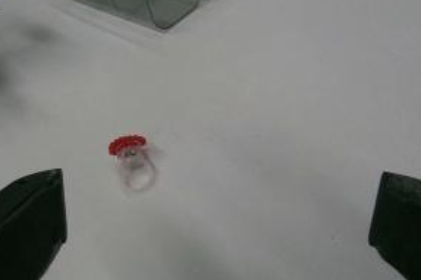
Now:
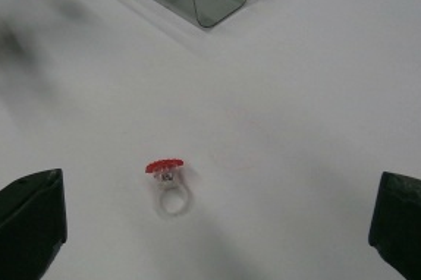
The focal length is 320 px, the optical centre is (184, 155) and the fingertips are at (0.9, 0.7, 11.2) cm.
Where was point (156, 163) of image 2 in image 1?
[117, 141]
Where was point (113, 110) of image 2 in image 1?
[79, 110]
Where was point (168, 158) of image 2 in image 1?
[129, 135]
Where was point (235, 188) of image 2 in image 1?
[199, 157]
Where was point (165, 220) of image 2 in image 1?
[131, 197]
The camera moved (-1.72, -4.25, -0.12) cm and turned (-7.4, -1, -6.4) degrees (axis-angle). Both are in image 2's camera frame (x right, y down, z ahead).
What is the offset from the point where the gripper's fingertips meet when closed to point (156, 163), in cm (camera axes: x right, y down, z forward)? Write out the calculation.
Same point in image 1: (117, 141)
Lens distortion: small
Corrected for the turn = (117, 141) rotated by (7.4, 1, 6.4) degrees = (126, 92)
Disparity in y = 92 - 163 = -71 px
Pixels from centre = 92 - 155 = -63 px
Depth = (focal length * move down - pixels from centre * move ahead) / disparity = (320 * (-4.25) - (-63) * (-0.12)) / (-71) = (-1360 - 7.56) / (-71) = -1367.56 / (-71) = 19.3 cm
Right of the camera = (x - centre x) * depth / focal length = (156 - 184) * 19.3 / 320 = -1.7 cm
Down from the camera = (y - centre y) * depth / focal length = (163 - 155) * 19.3 / 320 = 0.5 cm
Offset = (right, down, depth) - fingertips = (-1.7, 0.5, 19.3) - (0.9, 0.7, 11.2) = (-2.6, -0.2, 8.1) cm
If I closed now, would that point be between the fingertips? no
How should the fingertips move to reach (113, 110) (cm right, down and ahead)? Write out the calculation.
Same point in image 1: (79, 110)
Lens distortion: small
Corrected for the turn = (79, 110) rotated by (7.4, 1, 6.4) degrees = (90, 56)
Disparity in y = 56 - 110 = -54 px
Pixels from centre = 56 - 155 = -99 px
Depth = (focal length * move down - pixels from centre * move ahead) / disparity = (320 * (-4.25) - (-99) * (-0.12)) / (-54) = (-1360 - 11.88) / (-54) = -1371.88 / (-54) = 25.4 cm
Right of the camera = (x - centre x) * depth / focal length = (113 - 184) * 25.4 / 320 = -5.6 cm
Down from the camera = (y - centre y) * depth / focal length = (110 - 155) * 25.4 / 320 = -3.6 cm
Offset = (right, down, depth) - fingertips = (-5.6, -3.6, 25.4) - (0.9, 0.7, 11.2) = (-6.5, -4.3, 14.2) cm
If I closed now, would that point be between the fingertips? no
